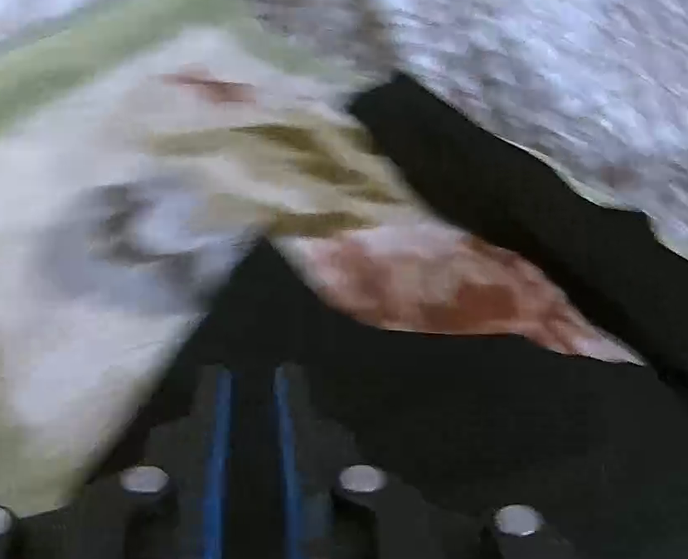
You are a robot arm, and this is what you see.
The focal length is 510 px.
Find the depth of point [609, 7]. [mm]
438
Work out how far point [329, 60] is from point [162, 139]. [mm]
293
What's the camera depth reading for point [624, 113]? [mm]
472
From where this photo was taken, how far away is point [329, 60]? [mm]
494
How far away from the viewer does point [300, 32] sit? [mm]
478
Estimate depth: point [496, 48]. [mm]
459
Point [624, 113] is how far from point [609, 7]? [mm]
116
